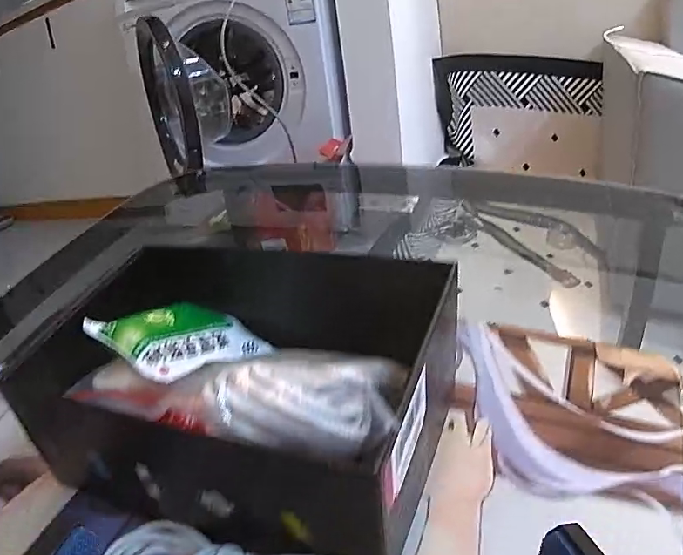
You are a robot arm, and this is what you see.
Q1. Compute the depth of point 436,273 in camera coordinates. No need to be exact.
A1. Close to 232mm.

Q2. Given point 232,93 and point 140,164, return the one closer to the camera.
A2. Point 232,93, I think.

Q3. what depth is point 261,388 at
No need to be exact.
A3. 156mm or so.

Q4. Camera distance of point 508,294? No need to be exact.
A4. Roughly 394mm.

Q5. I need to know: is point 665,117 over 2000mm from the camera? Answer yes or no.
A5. No

